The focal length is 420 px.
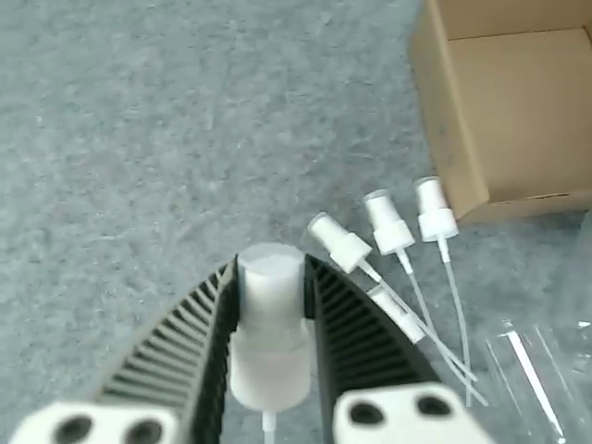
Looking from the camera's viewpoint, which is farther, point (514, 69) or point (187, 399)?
point (514, 69)

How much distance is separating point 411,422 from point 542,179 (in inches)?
13.48

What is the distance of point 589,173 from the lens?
0.351 meters

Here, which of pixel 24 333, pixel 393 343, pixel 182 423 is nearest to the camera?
pixel 182 423

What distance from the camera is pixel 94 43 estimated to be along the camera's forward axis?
0.386 m

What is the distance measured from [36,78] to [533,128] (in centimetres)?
44.3

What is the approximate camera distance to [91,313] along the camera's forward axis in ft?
1.002

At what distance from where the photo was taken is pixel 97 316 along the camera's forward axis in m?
0.304

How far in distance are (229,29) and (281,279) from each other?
0.334 metres

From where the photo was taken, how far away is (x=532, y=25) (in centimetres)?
39.0

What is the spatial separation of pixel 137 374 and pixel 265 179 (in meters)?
0.262

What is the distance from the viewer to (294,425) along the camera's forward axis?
0.274 m

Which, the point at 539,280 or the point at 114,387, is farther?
the point at 539,280

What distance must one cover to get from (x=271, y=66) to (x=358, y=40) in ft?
0.274

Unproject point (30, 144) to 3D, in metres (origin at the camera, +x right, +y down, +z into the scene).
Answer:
(-0.223, -0.068, 0.353)

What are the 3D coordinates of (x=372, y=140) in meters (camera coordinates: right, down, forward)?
(0.065, -0.072, 0.350)

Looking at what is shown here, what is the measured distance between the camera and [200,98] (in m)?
0.365

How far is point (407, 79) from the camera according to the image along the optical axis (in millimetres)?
369

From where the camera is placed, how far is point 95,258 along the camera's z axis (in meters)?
0.319

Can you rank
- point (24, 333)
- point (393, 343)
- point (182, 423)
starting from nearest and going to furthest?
point (182, 423)
point (393, 343)
point (24, 333)

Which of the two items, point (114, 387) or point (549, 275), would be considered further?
point (549, 275)

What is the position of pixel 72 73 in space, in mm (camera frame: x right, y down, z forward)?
(-199, -137, 376)

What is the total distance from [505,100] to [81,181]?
370mm
